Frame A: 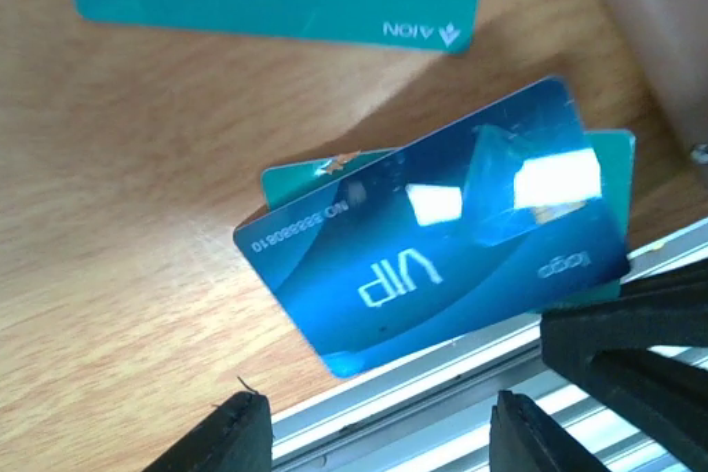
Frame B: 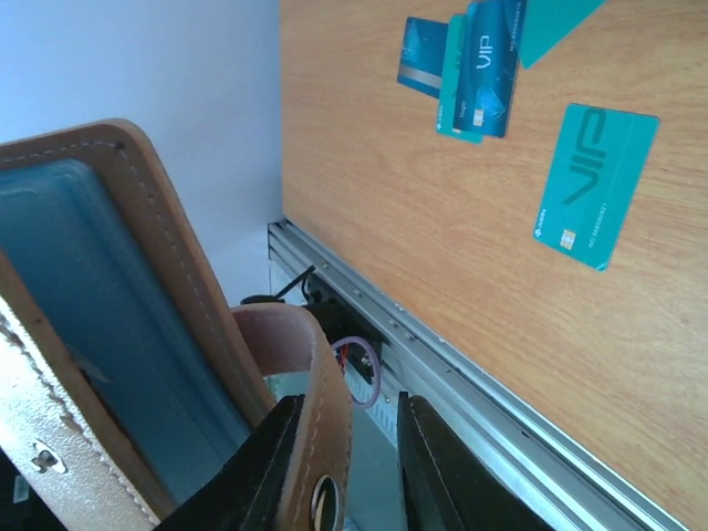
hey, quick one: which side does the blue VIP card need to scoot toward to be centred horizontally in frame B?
Left
